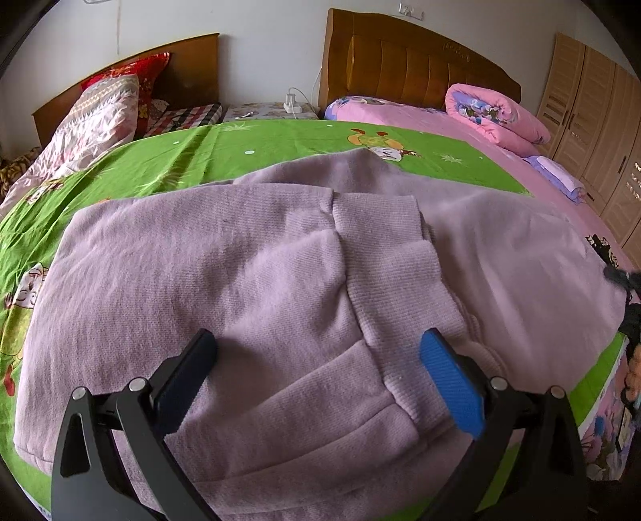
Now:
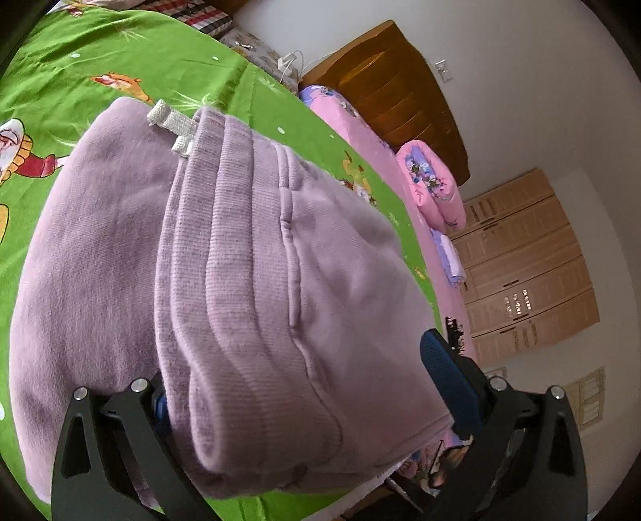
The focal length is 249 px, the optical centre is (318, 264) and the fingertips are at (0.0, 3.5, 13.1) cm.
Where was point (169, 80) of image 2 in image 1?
[134, 181]
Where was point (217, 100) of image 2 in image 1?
[170, 168]
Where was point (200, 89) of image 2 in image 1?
[160, 170]
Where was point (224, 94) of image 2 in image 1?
[179, 161]
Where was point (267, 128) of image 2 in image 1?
[229, 160]
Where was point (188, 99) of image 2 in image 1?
[146, 184]
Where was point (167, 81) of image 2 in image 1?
[132, 182]
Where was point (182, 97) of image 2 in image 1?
[142, 186]
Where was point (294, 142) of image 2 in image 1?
[267, 152]
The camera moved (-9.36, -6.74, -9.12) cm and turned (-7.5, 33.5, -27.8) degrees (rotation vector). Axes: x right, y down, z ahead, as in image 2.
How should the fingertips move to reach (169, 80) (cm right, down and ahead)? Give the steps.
In image 1: (134, 181)
Lens distortion: too large to triangulate
Depth ~ 15.9 cm
Right of the camera ~ -14.6 cm
Down from the camera ~ -18.0 cm
Offset = (right, down, depth) - fingertips = (-14.6, -18.0, 15.9) - (0.0, 3.5, 13.1) = (-14.6, -21.5, 2.8) cm
Is that point where the fingertips would close? no
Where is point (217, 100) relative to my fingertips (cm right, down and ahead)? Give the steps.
In image 1: (170, 168)
Lens distortion: significant, but it mostly cancels in the depth
With the camera's turn undone = (170, 168) rotated by (7.5, -33.5, 27.8) degrees = (-51, -147)
Shift in x = -51 - 217 = -268 px
Pixels from centre = -51 - 318 = -369 px
Depth = (focal length * move right - pixels from centre * move ahead) / shift = (249 * (-9.36) - (-369) * (-9.12)) / (-268) = (-2330.64 - 3365.28) / (-268) = -5695.92 / (-268) = 21.3 cm
Right of the camera ~ -11.1 cm
Down from the camera ~ -18.0 cm
Offset = (right, down, depth) - fingertips = (-11.1, -18.0, 21.3) - (0.0, 3.5, 13.1) = (-11.1, -21.5, 8.2) cm
Is that point where the fingertips would close? no
